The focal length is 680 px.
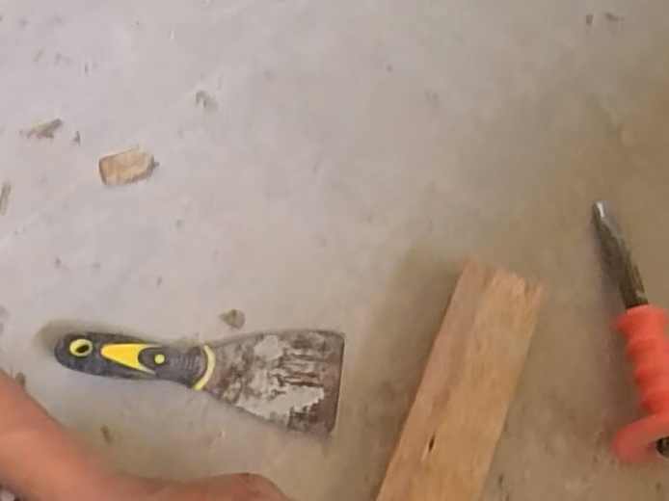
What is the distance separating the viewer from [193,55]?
60.6 cm

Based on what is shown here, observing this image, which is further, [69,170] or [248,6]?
[248,6]

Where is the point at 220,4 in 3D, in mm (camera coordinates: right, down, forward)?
(-105, -227, 632)

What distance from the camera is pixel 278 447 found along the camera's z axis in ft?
1.543

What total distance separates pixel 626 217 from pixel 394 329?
8.11 inches

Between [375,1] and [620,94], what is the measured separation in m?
0.236

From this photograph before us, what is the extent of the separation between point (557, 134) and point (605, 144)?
40mm

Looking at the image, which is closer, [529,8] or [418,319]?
[418,319]

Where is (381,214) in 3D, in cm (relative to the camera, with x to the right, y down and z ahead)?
(3.7, -2.8, 54.0)

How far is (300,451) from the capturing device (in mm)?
470

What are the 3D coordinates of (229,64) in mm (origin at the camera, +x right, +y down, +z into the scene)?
(-92, -164, 600)

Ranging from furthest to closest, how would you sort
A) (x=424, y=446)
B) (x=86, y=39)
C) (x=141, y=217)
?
(x=86, y=39), (x=141, y=217), (x=424, y=446)

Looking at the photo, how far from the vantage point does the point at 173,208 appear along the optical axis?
21.43 inches

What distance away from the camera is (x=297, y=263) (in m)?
0.523

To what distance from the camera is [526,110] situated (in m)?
0.577

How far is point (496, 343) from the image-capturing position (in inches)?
18.07

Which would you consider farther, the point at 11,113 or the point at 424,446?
the point at 11,113

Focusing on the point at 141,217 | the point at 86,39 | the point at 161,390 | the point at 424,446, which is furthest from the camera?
the point at 86,39

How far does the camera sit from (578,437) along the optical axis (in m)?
0.471

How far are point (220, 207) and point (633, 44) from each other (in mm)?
392

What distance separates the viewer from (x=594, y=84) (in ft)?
1.936

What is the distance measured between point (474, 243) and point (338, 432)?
17.9cm

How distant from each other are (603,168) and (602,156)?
0.44 inches
